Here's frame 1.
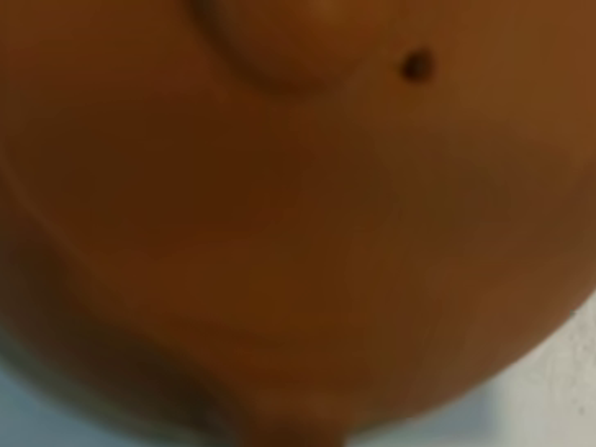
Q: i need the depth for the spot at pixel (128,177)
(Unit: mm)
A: 105 mm
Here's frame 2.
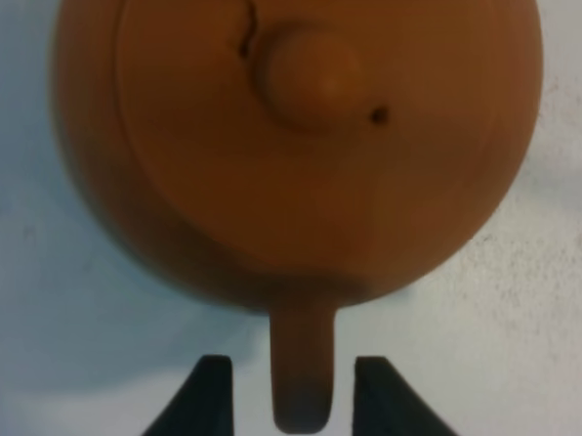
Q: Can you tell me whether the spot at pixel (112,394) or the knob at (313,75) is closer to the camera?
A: the knob at (313,75)
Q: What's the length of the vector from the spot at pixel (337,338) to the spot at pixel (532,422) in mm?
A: 63 mm
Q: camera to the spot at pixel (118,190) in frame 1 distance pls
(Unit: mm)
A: 105 mm
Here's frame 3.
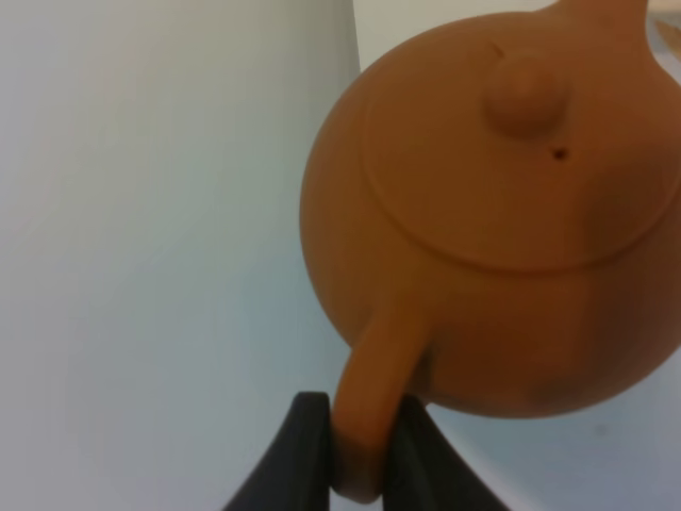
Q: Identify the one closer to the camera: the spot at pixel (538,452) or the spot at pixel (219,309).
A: the spot at pixel (538,452)
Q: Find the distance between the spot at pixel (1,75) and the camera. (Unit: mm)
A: 357 mm
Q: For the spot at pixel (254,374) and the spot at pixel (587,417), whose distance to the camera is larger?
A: the spot at pixel (254,374)
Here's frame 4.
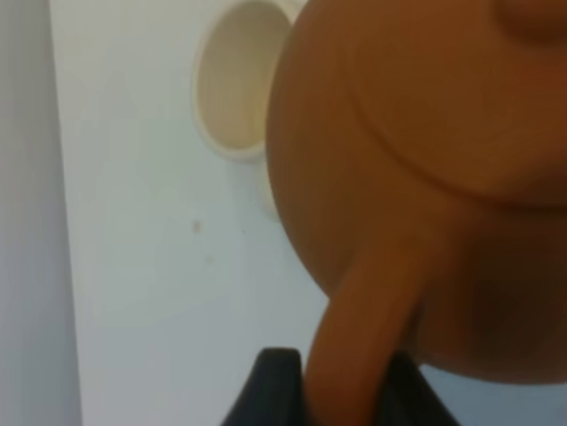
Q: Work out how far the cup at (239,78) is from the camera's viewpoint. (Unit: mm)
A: 274 mm
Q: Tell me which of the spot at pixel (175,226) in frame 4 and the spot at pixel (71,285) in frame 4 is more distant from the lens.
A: the spot at pixel (71,285) in frame 4
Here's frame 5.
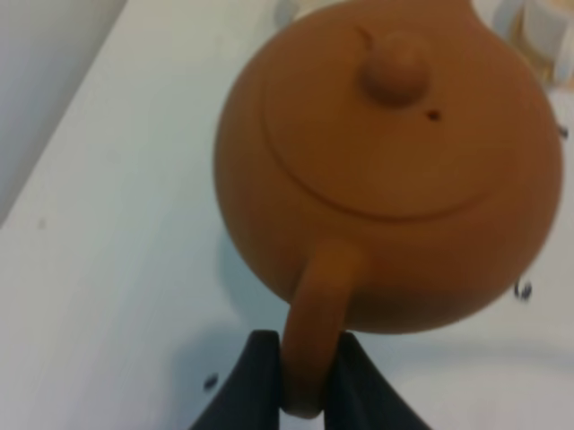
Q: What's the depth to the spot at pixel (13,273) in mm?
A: 360 mm
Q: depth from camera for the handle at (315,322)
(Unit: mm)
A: 97 mm
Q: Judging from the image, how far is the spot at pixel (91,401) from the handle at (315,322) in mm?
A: 252 mm
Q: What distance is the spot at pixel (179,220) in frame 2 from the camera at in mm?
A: 97 mm
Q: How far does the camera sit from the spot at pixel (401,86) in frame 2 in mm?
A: 94 mm
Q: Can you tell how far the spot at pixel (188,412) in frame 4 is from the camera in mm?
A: 325 mm
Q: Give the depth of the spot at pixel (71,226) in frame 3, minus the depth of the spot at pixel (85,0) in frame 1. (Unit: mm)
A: 235 mm
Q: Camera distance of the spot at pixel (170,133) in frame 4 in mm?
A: 342 mm
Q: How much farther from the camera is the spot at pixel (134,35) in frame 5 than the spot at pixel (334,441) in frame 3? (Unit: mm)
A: 317 mm
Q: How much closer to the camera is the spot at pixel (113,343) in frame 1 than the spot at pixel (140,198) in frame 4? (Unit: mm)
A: 251 mm
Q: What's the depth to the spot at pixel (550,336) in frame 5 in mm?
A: 252 mm
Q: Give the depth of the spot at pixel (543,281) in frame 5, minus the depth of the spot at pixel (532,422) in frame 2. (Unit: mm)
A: 82 mm
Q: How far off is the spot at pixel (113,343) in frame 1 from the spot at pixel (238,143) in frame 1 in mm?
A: 25 mm
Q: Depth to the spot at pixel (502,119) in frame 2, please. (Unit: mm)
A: 102 mm
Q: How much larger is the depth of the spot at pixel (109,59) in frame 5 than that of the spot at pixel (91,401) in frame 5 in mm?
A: 112 mm
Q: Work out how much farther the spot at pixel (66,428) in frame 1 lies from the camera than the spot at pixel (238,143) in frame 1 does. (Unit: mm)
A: 48 mm
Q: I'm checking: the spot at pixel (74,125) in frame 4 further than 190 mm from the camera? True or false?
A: true
